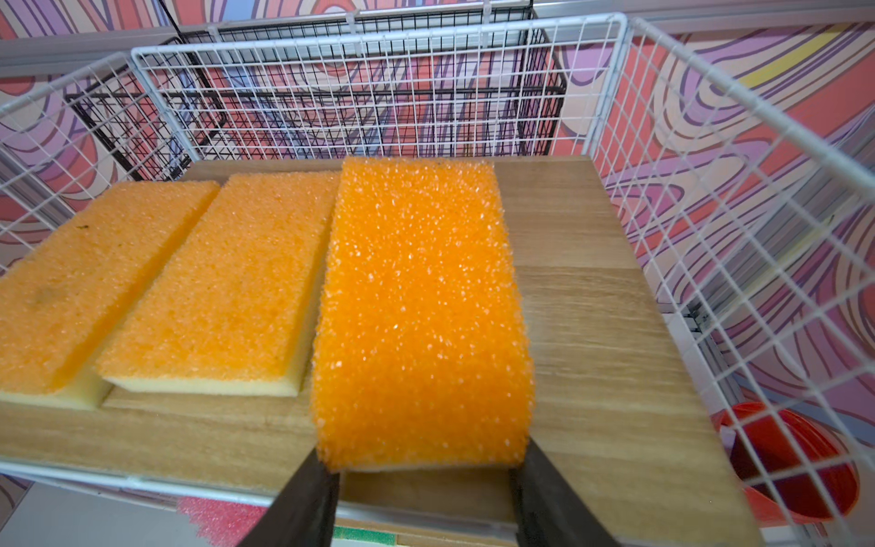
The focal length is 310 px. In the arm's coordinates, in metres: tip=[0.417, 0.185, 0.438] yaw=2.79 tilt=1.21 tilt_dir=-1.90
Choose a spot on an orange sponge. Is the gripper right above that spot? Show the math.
Orange sponge: at (217, 331)
Spot straight below the gripper: (424, 447)
Offset right in the picture ≈ -0.075 m
Offset up in the picture ≈ 0.034 m
Picture right, in the arm's axes = (cos(yaw), sin(yaw)) = (cos(2.79), sin(2.79)) = (-0.939, 0.344)
Picture up, in the arm's axes = (-sin(yaw), cos(yaw)) = (-0.344, -0.939)
Move = offset right × picture right + offset up × picture up = -0.075 × (-0.939, 0.344) + 0.034 × (-0.344, -0.939) = (0.059, -0.058) m
New position = tip + move = (0.417, 0.185) + (0.059, -0.058) = (0.476, 0.127) m
Length of the move = √(0.059² + (-0.058)²) = 0.083 m
Lined up (within 0.02 m)? 0.083 ≥ 0.02, so no
